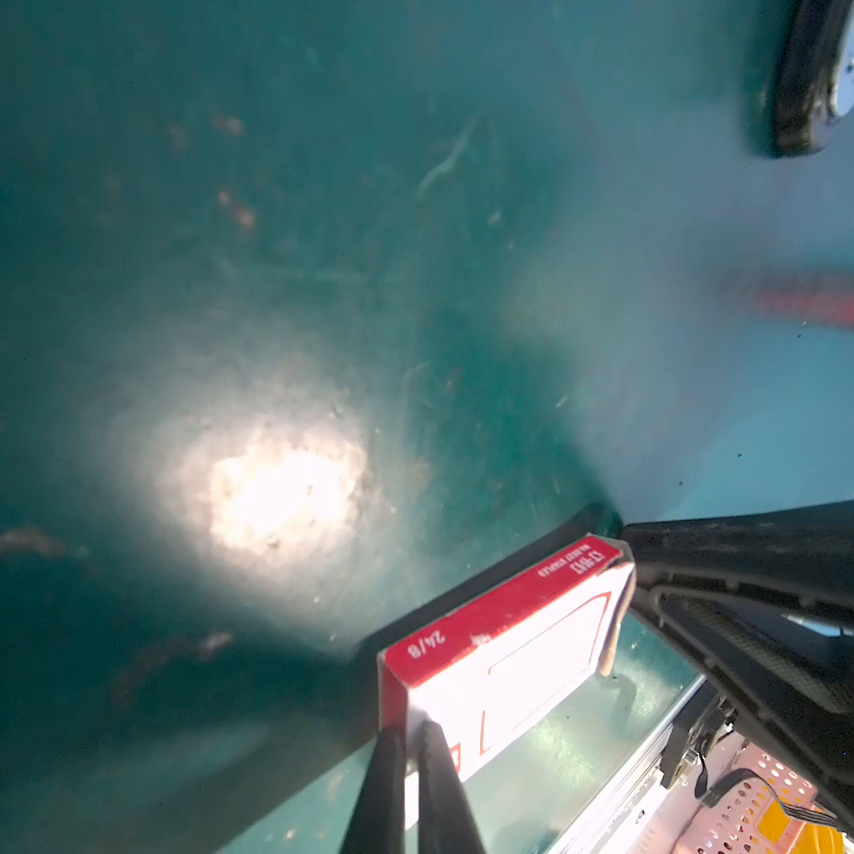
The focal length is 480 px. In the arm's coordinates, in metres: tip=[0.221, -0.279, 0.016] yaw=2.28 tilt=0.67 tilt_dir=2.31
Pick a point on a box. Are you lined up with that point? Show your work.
Box: at (519, 659)
Spot straight below the gripper: (380, 716)
Offset right in the image ≈ 0.029 m
Offset up in the image ≈ 0.006 m
Image right, in the arm's axes = (cos(yaw), sin(yaw)) = (cos(2.28), sin(2.28)) = (-0.651, 0.759)
Image up, in the arm's axes = (-sin(yaw), cos(yaw)) = (-0.759, -0.651)
Move = offset right × image right + offset up × image up = 0.029 × (-0.651, 0.759) + 0.006 × (-0.759, -0.651) = (-0.023, 0.018) m
Goal = tip + move = (0.221, -0.279) + (-0.023, 0.018) = (0.198, -0.261) m
Length of the move = √((-0.023)² + 0.018²) = 0.029 m
Lined up (within 0.02 m)? 0.029 ≥ 0.02, so no
